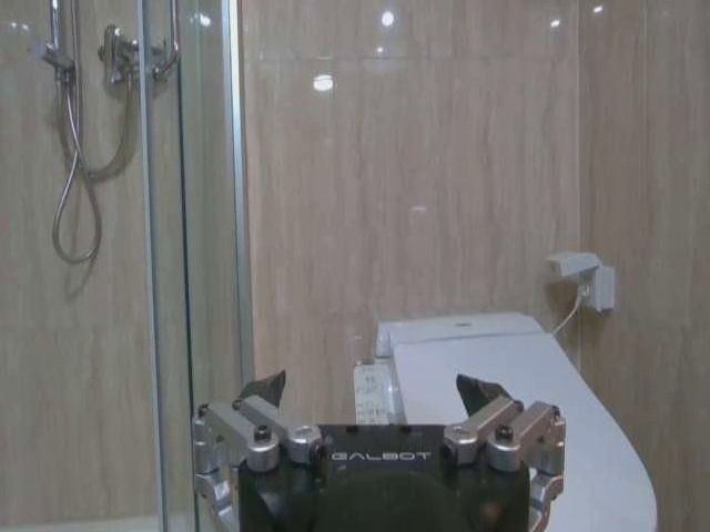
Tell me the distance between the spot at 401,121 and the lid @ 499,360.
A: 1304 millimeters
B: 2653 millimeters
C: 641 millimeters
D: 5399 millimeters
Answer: C
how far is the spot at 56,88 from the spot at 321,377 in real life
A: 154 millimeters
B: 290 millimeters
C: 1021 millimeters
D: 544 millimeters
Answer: C
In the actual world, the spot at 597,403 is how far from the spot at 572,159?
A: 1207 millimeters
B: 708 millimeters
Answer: B
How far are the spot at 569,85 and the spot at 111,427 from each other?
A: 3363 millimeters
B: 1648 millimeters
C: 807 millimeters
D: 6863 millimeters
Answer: B
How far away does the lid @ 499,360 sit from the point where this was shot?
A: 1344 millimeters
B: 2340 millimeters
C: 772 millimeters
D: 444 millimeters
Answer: C
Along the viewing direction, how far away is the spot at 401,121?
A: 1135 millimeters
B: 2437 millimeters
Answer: A
